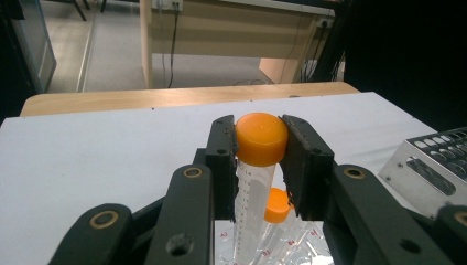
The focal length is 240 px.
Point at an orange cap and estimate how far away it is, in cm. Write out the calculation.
Pixel: (278, 207)
Endpoints: (274, 222), (282, 190)
Apparent span = √((282 - 274)² + (222 - 190)²) = 33 px
Actual span ≈ 2.2 cm
Depth = focal length · actual span / apparent span = 240 · 2.2 / 33 = 16.0 cm
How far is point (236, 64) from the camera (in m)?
2.476
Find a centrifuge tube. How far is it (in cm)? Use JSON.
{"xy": [267, 148], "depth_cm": 9.5}
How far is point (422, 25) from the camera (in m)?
1.067
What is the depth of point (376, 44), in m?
1.307
